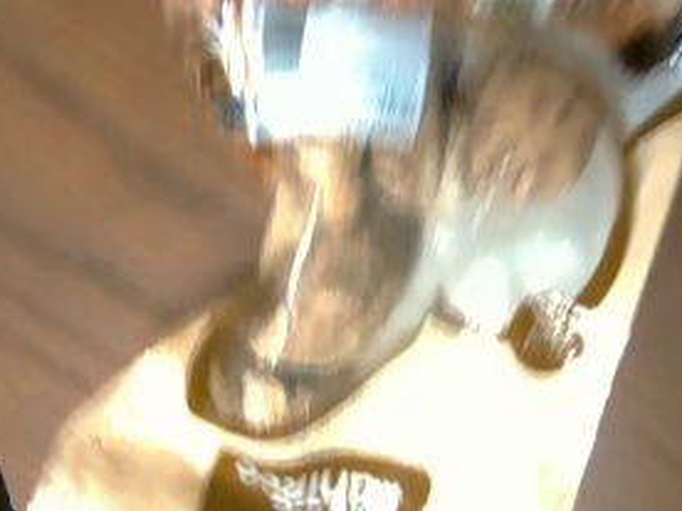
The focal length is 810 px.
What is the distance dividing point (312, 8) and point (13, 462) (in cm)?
19.4

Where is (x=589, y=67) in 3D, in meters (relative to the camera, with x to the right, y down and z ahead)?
(0.066, -0.050, 0.208)

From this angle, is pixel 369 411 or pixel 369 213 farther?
pixel 369 411

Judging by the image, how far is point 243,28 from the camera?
0.685 feet

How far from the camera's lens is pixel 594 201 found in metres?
0.23

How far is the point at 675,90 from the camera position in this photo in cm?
21.7

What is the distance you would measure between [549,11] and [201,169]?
12.1cm

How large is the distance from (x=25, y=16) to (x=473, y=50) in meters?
0.16

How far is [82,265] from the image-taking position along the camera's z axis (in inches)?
10.94

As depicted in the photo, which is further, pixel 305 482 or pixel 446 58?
pixel 305 482

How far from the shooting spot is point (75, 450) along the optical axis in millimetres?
241

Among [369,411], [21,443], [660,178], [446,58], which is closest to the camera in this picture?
[446,58]

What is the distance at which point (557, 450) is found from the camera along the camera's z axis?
0.24 meters

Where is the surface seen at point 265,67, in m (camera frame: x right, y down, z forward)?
(-0.019, -0.048, 0.203)

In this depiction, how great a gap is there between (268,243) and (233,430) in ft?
0.21

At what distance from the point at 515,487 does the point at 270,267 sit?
102 millimetres

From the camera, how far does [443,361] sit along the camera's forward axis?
242mm

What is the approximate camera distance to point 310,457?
0.25 m

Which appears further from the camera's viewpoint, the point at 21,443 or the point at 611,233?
the point at 21,443

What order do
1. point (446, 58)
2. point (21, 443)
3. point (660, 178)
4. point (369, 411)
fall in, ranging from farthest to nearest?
point (21, 443) → point (369, 411) → point (660, 178) → point (446, 58)

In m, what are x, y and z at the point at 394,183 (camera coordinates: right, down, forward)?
(0.014, -0.019, 0.209)

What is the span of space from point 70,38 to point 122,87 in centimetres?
2.5

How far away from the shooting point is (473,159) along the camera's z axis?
0.716ft
